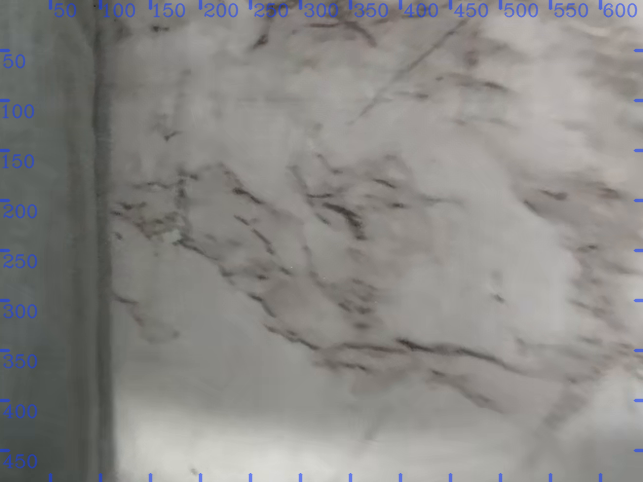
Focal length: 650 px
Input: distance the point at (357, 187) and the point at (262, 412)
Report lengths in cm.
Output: 4.6 centimeters
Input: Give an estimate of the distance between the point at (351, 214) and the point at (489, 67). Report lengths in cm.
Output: 4.1 centimeters
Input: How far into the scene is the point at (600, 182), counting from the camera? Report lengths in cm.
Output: 13.8 centimeters
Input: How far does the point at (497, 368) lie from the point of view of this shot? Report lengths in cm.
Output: 13.6 centimeters
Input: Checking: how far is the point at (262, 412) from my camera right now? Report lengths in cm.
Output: 13.3 centimeters
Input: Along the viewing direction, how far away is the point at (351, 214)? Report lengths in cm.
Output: 13.4 centimeters
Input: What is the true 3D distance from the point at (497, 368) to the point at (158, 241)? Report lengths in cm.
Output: 7.1 centimeters
